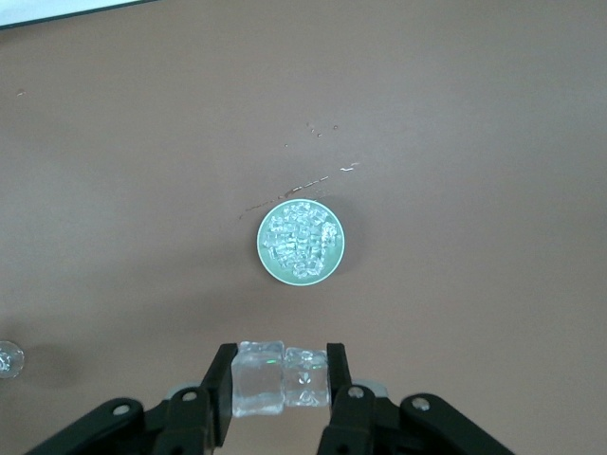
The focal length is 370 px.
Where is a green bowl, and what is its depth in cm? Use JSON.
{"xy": [300, 242], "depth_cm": 58.9}
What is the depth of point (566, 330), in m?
0.632
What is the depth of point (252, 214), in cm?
61.4
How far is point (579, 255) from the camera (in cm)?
61.8
